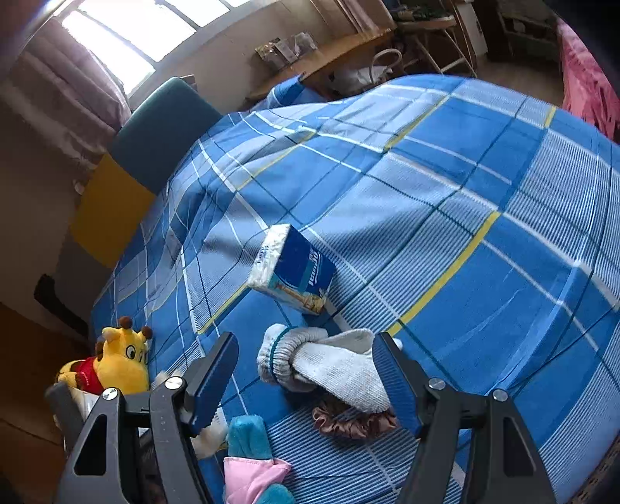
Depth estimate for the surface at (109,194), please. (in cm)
It's roughly 62.5 cm from the lens.

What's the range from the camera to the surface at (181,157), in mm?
680 mm.

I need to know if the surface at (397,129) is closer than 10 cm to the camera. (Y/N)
N

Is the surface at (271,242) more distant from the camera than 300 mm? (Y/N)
N

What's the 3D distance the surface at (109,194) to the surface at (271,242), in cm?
I get 86.5 cm.

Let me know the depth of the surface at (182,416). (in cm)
6.0 cm, roughly.

